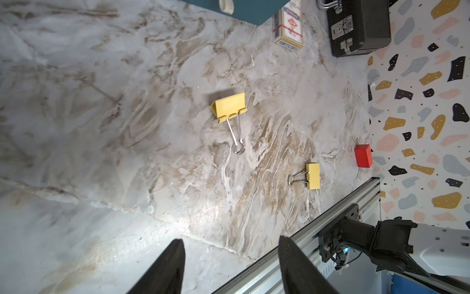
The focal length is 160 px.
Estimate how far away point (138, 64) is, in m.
0.177
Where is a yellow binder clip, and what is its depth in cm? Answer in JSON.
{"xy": [312, 167], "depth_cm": 34.0}
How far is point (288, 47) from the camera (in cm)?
30.4
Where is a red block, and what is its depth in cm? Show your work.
Pixel: (363, 149)
Edge pixels: (361, 144), (365, 167)
Span in the image = √((365 - 361)² + (167 - 144)²) = 23 px
Actual span ≈ 6.4 cm
Distance from the camera = focal length · actual span / span in the image = 160 · 6.4 / 23 = 44.5 cm
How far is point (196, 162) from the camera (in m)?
0.215
